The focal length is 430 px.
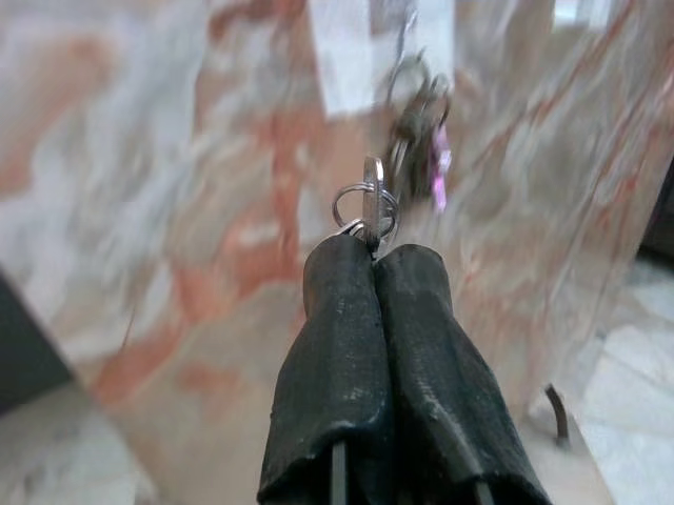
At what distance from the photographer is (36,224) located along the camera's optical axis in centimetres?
15.3

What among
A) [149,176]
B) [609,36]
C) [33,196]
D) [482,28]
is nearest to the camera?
[33,196]

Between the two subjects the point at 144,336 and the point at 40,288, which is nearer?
the point at 40,288

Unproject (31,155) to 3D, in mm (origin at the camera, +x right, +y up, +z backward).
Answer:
(-105, 34, -145)

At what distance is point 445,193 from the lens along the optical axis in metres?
0.31

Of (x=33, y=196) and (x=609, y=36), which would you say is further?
(x=609, y=36)

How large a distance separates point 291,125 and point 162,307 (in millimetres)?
106

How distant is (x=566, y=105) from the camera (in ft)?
1.28

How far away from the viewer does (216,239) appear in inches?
8.07

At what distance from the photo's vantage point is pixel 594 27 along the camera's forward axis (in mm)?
367

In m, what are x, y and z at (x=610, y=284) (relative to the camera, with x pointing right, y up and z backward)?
(0.520, -0.059, -0.810)

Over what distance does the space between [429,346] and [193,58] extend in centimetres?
15.4

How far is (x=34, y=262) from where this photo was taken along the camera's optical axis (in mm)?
157

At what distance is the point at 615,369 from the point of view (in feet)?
3.40

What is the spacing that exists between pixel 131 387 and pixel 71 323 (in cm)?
4.8

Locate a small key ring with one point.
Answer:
(368, 200)

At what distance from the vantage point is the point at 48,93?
5.56 inches

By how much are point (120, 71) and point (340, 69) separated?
0.10m
